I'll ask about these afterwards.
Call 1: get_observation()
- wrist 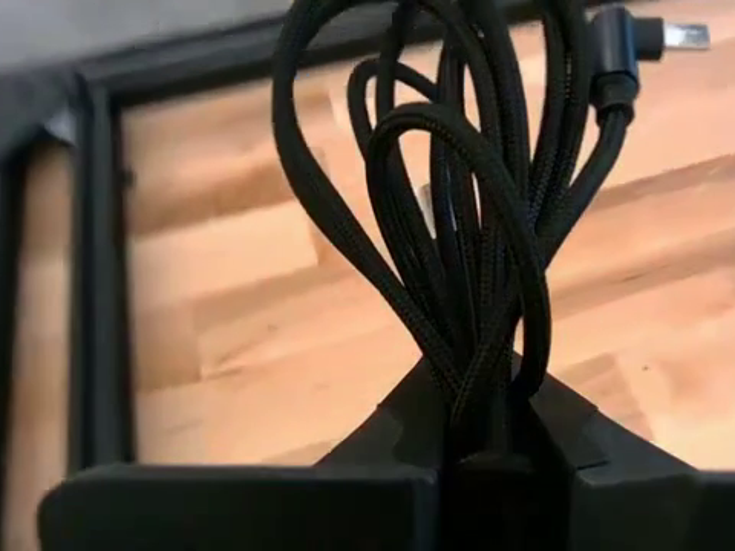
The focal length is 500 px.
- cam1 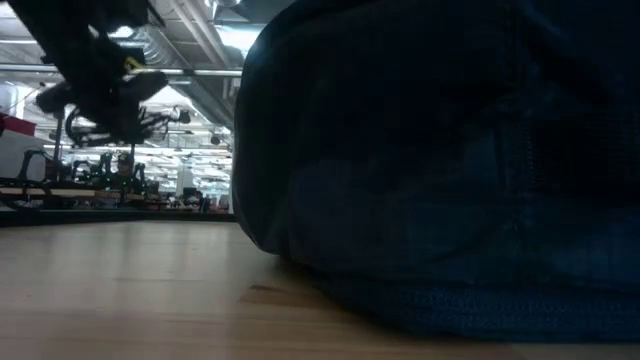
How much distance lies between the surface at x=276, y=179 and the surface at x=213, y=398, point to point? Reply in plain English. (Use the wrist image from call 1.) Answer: Straight-line distance, the surface at x=276, y=179 to the surface at x=213, y=398: 13 cm.
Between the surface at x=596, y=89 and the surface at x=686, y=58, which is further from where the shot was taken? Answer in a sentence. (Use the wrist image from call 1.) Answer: Ranking the surface at x=686, y=58 and the surface at x=596, y=89 by depth, the farther comes out as the surface at x=686, y=58.
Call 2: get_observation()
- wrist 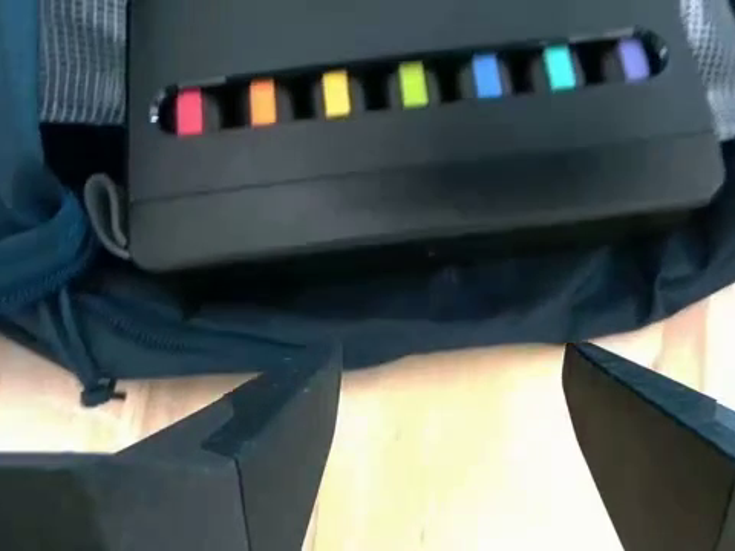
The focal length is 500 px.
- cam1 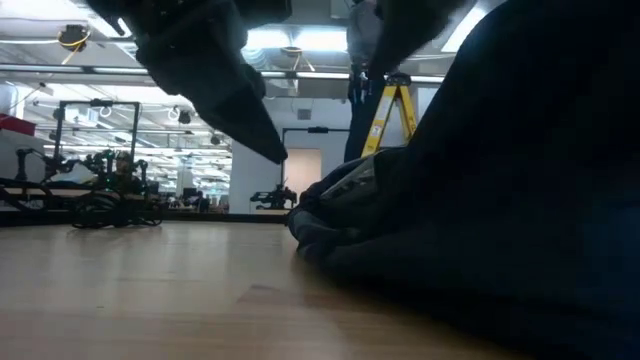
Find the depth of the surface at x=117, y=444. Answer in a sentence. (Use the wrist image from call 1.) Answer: In camera coordinates, the surface at x=117, y=444 has a depth of 23 cm.
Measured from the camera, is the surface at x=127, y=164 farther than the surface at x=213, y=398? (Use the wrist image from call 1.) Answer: yes
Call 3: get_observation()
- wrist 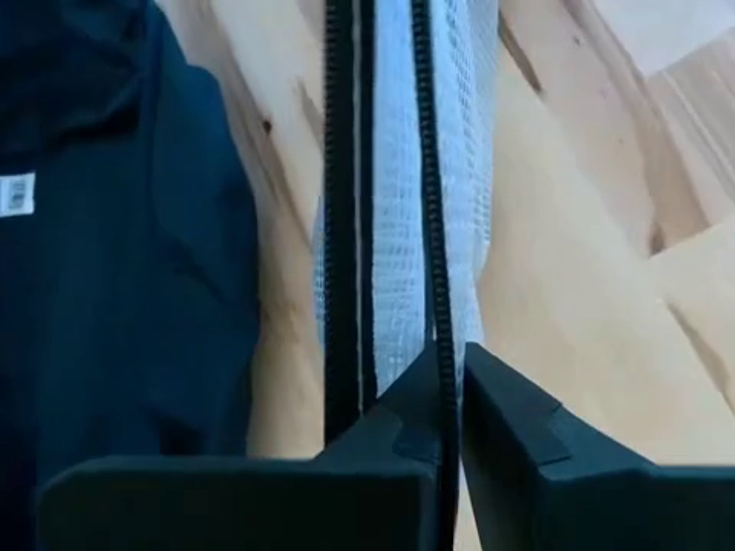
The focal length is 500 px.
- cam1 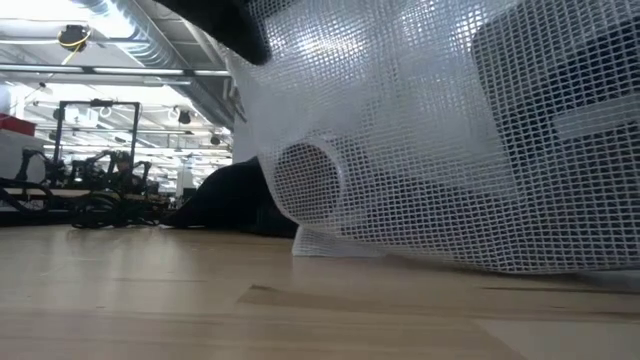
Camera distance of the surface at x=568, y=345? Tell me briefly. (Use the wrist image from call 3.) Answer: The surface at x=568, y=345 is at a depth of 22 cm.
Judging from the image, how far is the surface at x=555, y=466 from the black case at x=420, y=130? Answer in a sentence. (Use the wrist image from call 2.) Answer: The 3D distance between the surface at x=555, y=466 and the black case at x=420, y=130 comes to 13 cm.
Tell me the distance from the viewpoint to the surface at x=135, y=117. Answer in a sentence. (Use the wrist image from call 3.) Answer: Relative to the camera, the surface at x=135, y=117 sits at a depth of 33 cm.
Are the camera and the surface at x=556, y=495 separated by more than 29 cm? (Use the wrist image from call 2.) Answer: no
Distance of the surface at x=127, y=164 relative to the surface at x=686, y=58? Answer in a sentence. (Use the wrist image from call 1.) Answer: The 3D distance between the surface at x=686, y=58 and the surface at x=127, y=164 comes to 38 cm.
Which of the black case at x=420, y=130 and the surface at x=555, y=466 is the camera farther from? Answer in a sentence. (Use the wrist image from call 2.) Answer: Of the black case at x=420, y=130 and the surface at x=555, y=466, the more remote from the camera is the surface at x=555, y=466.
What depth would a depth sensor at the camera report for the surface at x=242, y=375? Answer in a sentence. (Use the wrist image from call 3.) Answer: The estimated depth of the surface at x=242, y=375 from the camera is 26 cm.
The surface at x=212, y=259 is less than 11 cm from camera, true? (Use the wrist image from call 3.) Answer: no
